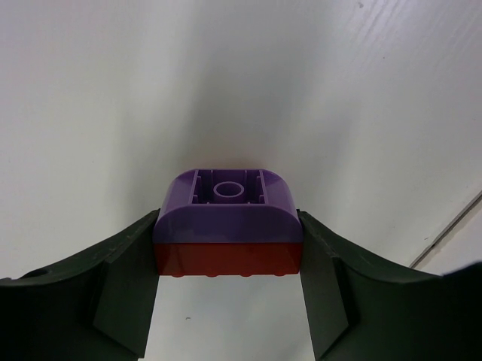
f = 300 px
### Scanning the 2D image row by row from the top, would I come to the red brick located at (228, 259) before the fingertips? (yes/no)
No

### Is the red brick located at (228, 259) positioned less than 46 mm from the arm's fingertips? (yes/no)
Yes

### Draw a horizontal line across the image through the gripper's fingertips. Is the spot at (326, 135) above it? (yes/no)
Yes

